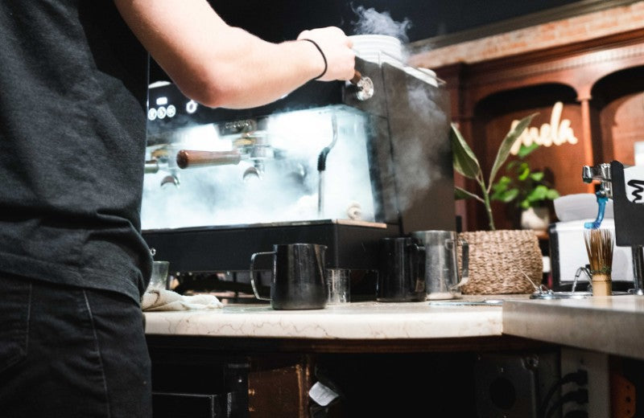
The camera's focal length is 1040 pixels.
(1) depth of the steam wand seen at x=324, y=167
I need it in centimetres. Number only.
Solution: 217.0
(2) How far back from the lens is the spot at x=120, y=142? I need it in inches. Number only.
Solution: 58.0
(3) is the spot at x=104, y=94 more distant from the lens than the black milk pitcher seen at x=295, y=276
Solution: No.
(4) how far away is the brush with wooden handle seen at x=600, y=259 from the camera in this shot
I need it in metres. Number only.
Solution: 1.808
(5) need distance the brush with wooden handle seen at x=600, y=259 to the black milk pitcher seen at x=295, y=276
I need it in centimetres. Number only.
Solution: 53.1
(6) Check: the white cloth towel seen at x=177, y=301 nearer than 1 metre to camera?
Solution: No.
